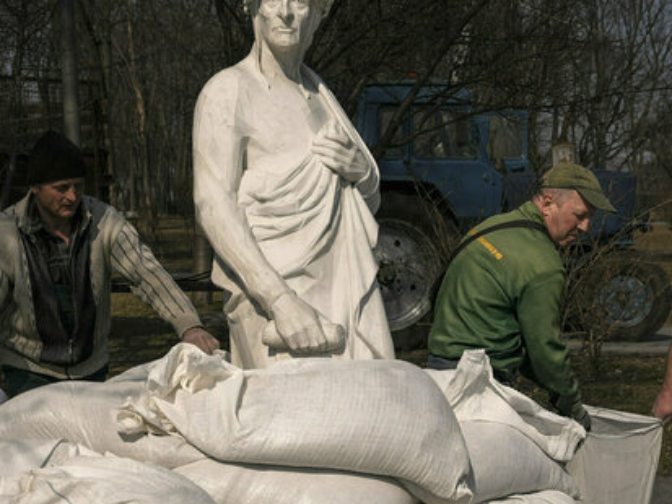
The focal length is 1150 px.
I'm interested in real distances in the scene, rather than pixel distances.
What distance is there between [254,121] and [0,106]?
705 centimetres

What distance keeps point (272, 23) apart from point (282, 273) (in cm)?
74

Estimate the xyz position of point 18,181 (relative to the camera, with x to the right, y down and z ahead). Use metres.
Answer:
(-2.98, -0.66, 10.64)

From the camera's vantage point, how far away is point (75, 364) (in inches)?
158

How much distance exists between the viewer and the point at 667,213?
839 inches

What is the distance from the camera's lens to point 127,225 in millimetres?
4107

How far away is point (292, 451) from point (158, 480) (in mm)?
388

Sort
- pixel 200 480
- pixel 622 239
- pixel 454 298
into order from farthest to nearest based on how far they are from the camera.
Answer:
pixel 622 239, pixel 454 298, pixel 200 480

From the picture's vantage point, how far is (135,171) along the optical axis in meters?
31.9

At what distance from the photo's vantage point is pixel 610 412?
3.98m

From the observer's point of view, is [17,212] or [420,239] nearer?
[17,212]

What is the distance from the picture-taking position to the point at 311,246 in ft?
10.8

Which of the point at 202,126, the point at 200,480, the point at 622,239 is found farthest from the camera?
the point at 622,239

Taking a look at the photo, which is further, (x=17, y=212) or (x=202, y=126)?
(x=17, y=212)

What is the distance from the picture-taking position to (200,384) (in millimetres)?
2915

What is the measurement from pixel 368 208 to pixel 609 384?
20.1 feet

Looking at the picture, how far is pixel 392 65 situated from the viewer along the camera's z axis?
9930 millimetres

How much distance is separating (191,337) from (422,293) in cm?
758

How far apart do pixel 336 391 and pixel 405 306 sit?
27.3 feet

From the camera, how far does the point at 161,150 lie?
36.0m

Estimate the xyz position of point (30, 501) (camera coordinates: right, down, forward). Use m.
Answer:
(-0.63, 0.52, 2.34)

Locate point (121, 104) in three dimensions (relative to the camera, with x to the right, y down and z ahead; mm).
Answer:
(-5794, -3972, 30743)

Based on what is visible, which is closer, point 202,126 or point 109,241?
point 202,126
